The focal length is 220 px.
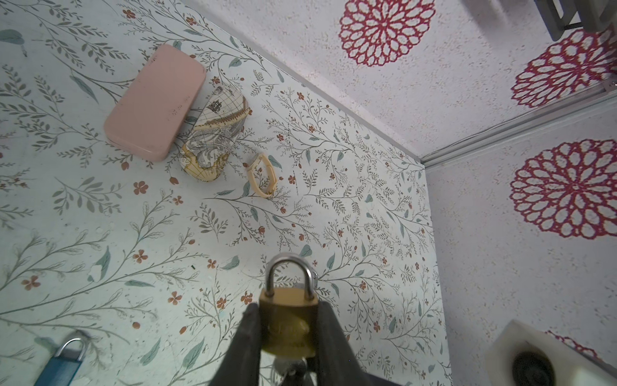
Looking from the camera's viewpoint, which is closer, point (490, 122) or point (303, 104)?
point (303, 104)

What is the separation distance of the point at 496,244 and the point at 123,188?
2.615 ft

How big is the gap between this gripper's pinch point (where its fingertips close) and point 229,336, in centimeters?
24.3

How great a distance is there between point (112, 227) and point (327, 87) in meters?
0.519

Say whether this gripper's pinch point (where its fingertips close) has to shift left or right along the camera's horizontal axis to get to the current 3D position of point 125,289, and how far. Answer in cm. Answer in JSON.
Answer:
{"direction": "left", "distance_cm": 18.5}

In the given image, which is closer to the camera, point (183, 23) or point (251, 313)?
point (251, 313)

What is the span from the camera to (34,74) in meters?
0.251

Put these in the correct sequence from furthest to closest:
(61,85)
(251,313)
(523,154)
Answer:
(523,154), (61,85), (251,313)

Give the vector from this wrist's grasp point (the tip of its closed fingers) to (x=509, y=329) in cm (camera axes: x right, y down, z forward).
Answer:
(10.5, 1.1, 0.9)

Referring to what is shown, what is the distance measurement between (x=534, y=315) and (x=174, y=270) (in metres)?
0.718

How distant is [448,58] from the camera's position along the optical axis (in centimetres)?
46.4

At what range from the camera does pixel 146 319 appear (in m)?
0.245

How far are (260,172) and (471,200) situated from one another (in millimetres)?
631

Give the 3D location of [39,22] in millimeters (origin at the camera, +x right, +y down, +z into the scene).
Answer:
(-312, -198, 266)

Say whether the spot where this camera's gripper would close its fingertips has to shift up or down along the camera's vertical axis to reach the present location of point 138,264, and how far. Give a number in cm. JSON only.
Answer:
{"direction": "down", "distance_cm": 3.0}

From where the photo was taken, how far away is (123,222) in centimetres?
25.8

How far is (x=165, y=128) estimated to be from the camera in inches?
11.10

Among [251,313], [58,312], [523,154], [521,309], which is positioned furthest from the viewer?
[523,154]

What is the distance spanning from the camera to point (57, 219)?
0.750 feet

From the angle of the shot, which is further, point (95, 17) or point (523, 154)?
point (523, 154)

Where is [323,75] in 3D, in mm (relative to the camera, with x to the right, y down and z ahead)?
(83, -270, 538)

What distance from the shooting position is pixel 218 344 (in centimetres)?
27.6

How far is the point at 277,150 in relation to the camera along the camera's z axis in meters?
0.409

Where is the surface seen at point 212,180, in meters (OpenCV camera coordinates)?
(-0.111, -0.014, 0.310)

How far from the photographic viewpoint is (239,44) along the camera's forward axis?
431 millimetres

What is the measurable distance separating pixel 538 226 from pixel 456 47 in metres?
0.424

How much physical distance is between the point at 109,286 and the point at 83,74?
251 mm
